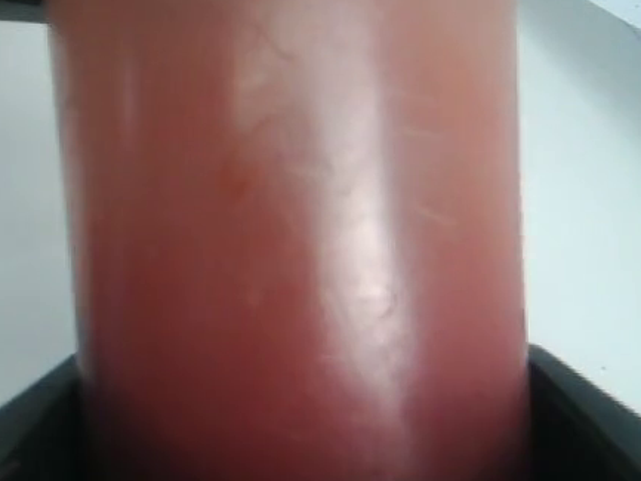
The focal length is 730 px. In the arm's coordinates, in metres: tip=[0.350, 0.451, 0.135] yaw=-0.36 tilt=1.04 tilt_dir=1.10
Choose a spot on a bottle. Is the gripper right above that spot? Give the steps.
Bottle: at (289, 114)
Spot straight below the gripper: (308, 436)
Offset right in the picture ≈ -0.015 m
Offset up in the picture ≈ 0.016 m
Picture right, in the arm's axes = (cos(yaw), sin(yaw)) = (cos(-0.36), sin(-0.36)) = (0.936, -0.352)
Picture up, in the arm's axes = (-sin(yaw), cos(yaw)) = (0.352, 0.936)
Move = offset right · picture right + offset up · picture up = -0.015 · (0.936, -0.352) + 0.016 · (0.352, 0.936) = (-0.008, 0.020) m
Target = tip + move = (0.350, 0.451) + (-0.008, 0.020) = (0.342, 0.471) m
Distance to move = √((-0.008)² + 0.020²) = 0.022 m
Lined up (within 0.02 m)? 0.022 ≥ 0.02, so no
